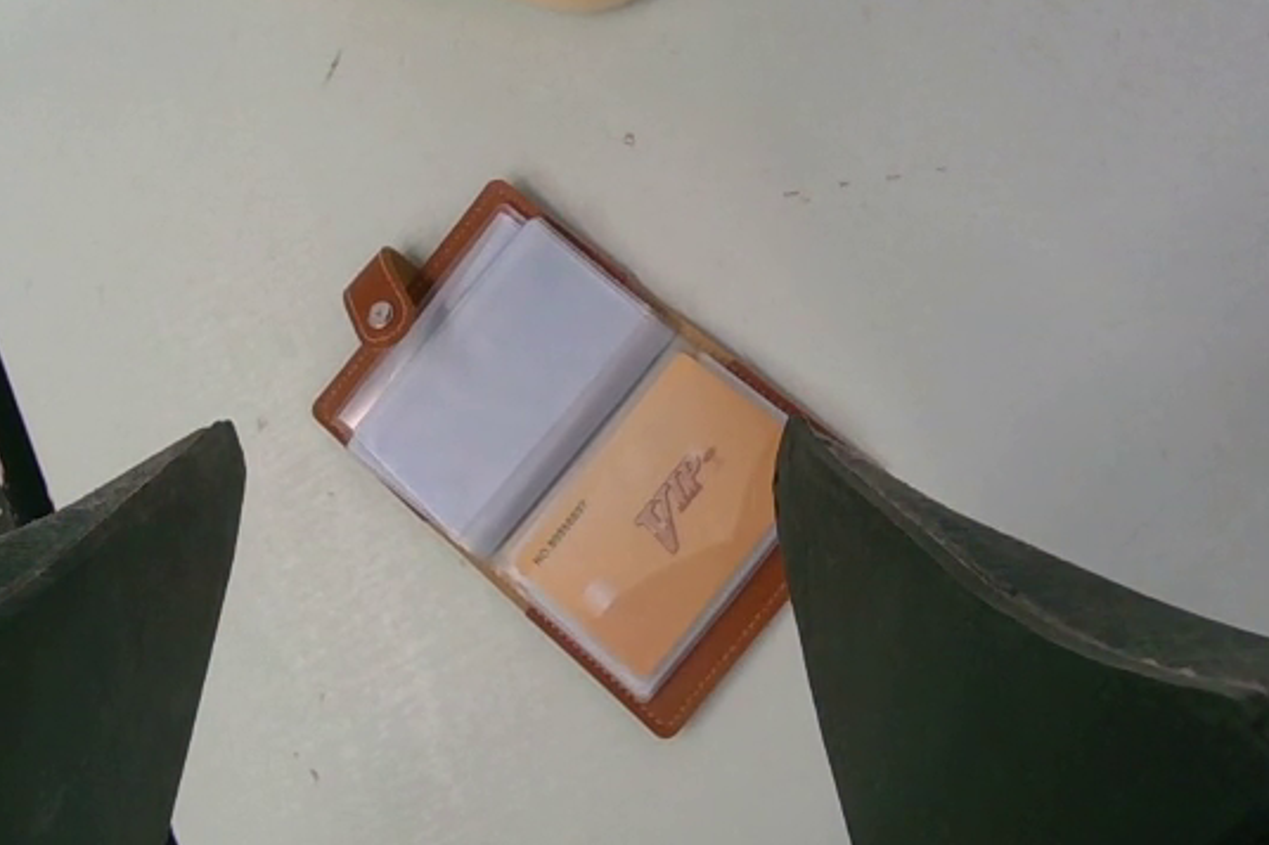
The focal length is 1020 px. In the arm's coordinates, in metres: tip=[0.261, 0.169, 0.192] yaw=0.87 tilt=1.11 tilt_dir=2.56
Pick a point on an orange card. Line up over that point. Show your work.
Orange card: pixel (642, 545)
Where the gripper would land: (641, 501)
Gap right in the picture ≈ 0.000 m
Gap up in the picture ≈ -0.013 m
Picture right, in the arm's axes = (cos(yaw), sin(yaw)) = (cos(0.87), sin(0.87)) = (0.645, 0.764)
Picture up, in the arm's axes = (-sin(yaw), cos(yaw)) = (-0.764, 0.645)
Move = gap right × picture right + gap up × picture up = 0.000 × (0.645, 0.764) + (-0.013) × (-0.764, 0.645) = (0.010, -0.008) m
New position = tip + move = (0.261, 0.169) + (0.010, -0.008) = (0.271, 0.161) m
Length of the move = √(0.010² + (-0.008)²) = 0.013 m
Lined up before moving (within 0.02 m)? 0.013 < 0.02, so yes
